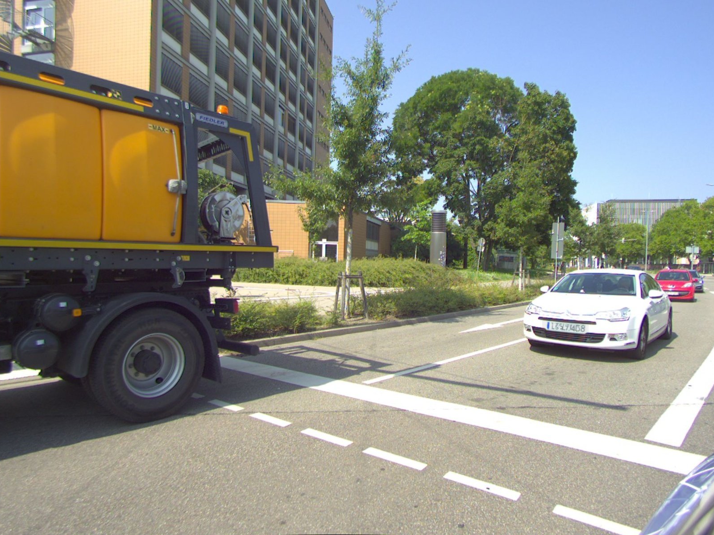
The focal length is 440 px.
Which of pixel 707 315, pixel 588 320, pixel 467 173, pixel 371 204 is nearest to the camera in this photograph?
pixel 588 320

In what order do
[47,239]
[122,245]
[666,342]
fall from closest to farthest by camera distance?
1. [47,239]
2. [122,245]
3. [666,342]

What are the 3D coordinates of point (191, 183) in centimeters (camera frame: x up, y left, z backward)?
(120, 245, -645)

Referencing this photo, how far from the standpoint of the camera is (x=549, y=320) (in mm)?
7594

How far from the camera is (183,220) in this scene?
6566 millimetres

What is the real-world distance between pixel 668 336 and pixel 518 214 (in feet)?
34.0

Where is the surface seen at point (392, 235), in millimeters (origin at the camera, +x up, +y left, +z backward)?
(3321, -3757, -47436)

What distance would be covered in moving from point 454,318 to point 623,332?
5406 mm

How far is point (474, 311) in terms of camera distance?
14.0 metres

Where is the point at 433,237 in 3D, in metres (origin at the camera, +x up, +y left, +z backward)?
(1.69, -4.53, -26.39)

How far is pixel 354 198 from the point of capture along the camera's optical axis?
10919 millimetres

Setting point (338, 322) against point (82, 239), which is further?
point (338, 322)

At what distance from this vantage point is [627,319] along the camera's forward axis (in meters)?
7.07

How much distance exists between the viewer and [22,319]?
3.66 m

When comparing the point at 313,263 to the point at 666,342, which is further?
the point at 313,263

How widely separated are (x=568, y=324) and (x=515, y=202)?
1317 cm

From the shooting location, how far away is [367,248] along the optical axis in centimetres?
3778

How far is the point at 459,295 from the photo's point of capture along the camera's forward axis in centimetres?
1414

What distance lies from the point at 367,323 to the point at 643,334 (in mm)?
5305

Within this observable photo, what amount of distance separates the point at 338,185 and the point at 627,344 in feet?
20.7

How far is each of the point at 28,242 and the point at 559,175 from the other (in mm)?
40813

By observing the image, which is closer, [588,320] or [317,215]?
[588,320]

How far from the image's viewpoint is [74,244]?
3.67 meters
